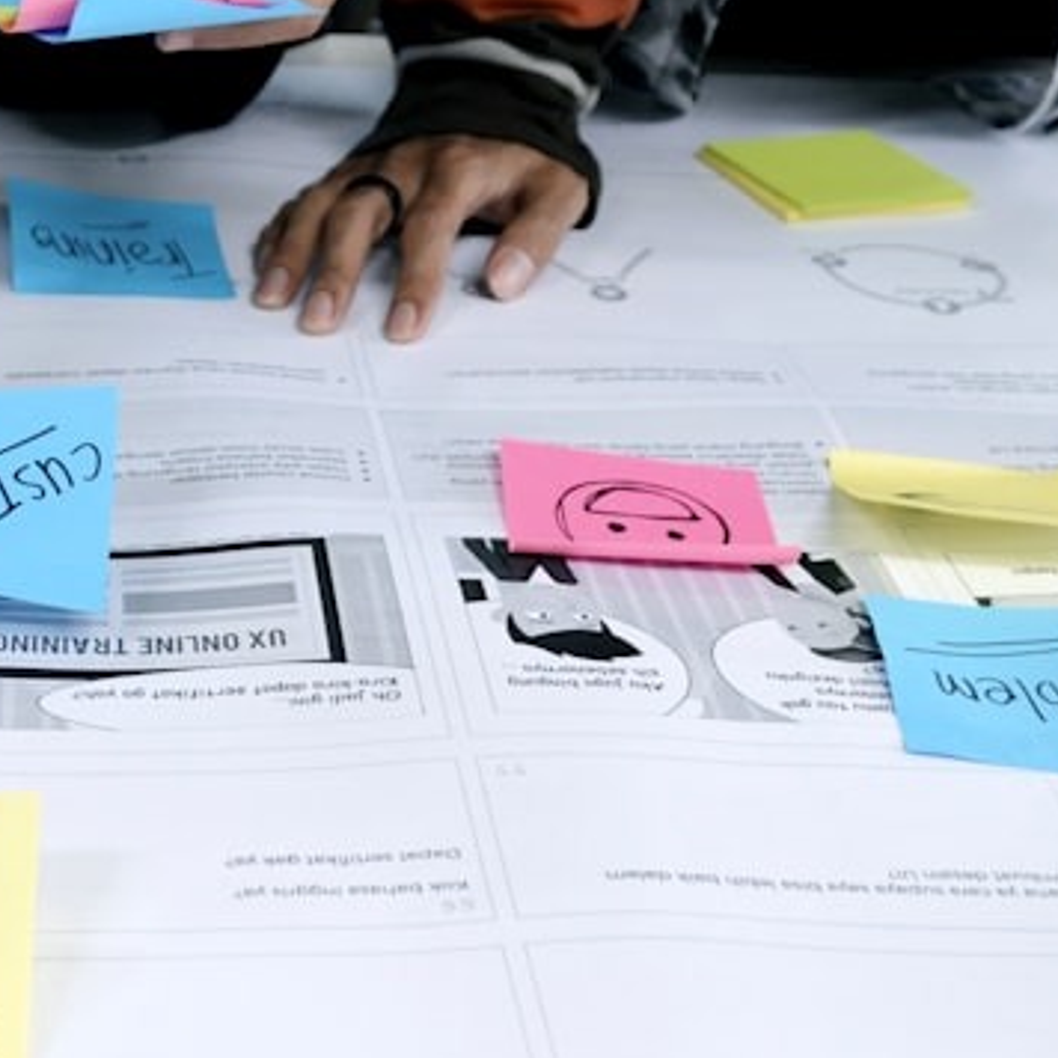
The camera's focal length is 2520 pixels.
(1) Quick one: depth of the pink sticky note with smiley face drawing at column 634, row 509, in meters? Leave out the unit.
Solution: 0.620
